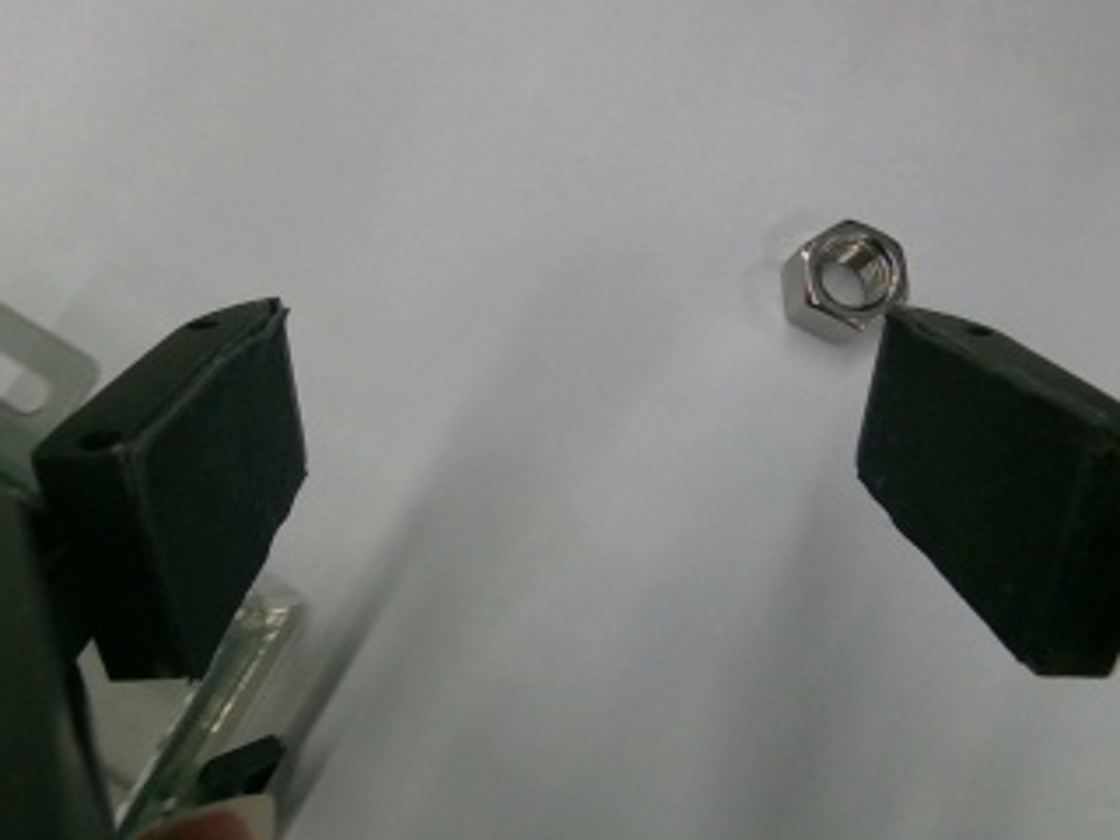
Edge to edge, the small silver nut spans 25 millimeters.
